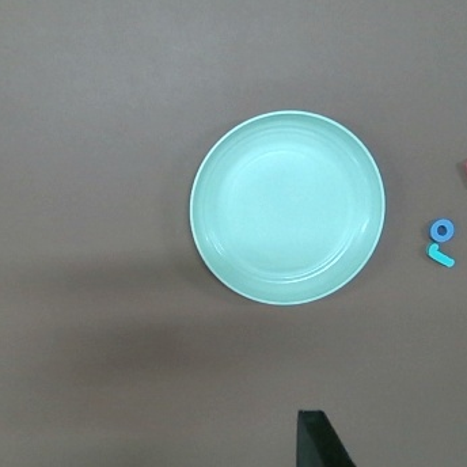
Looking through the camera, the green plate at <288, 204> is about 550 millimeters away.
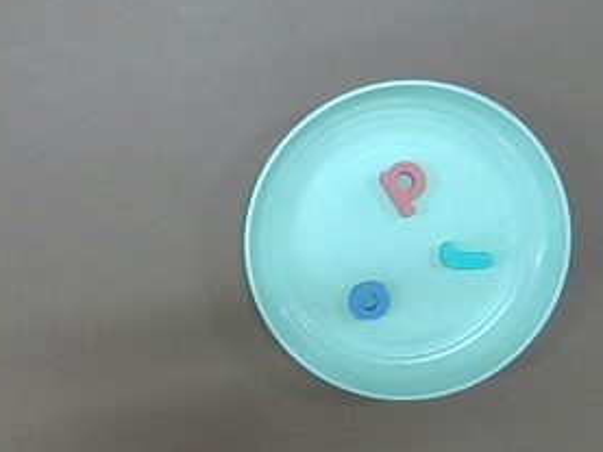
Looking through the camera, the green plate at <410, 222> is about 532 millimeters away.
